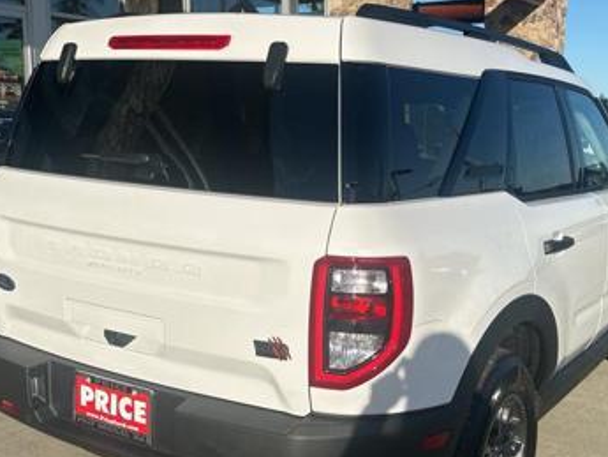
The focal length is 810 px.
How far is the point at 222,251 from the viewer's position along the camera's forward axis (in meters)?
2.42

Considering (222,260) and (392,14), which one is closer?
(222,260)

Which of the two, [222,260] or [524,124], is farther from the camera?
[524,124]

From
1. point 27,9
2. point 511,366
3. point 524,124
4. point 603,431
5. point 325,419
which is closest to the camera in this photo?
point 325,419

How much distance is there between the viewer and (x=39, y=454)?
3802mm

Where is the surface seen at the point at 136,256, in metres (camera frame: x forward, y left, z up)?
(2.62, 0.54, -0.09)

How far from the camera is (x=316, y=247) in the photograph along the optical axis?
2268 millimetres

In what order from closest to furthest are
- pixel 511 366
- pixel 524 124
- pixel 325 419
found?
pixel 325 419, pixel 511 366, pixel 524 124

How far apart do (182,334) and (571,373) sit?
1.98 m

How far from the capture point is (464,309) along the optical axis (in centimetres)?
253

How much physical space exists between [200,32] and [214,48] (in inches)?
3.7

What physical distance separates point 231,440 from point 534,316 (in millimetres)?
1283

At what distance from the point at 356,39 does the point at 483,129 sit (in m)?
0.73

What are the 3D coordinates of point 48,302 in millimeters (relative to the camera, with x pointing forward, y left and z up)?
(2898, 905, -264)

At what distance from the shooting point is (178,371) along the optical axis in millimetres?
2570

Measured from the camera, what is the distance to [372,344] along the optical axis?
2.29m

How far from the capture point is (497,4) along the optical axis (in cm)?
1888

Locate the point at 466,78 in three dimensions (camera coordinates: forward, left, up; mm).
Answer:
(2945, -588, 541)

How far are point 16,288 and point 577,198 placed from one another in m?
2.41

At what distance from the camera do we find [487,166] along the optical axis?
293 centimetres

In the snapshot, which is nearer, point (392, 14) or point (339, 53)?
point (339, 53)

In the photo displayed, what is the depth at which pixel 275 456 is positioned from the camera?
2.29 m

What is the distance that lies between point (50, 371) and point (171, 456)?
608 millimetres
